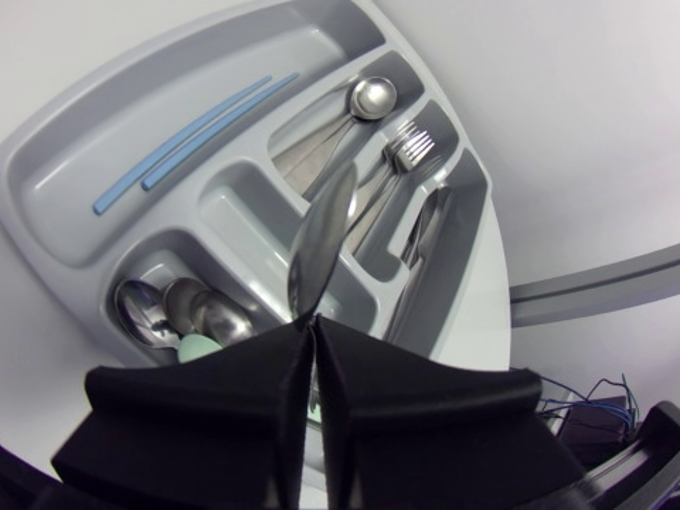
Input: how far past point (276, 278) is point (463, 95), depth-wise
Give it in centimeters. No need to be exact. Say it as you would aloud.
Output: thirty-one centimetres
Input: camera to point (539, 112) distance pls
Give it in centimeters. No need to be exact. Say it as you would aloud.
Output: forty-five centimetres
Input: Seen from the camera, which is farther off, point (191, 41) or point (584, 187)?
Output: point (584, 187)
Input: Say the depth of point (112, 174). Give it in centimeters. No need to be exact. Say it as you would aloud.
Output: fifteen centimetres
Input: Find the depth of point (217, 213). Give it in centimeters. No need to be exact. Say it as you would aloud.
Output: seventeen centimetres
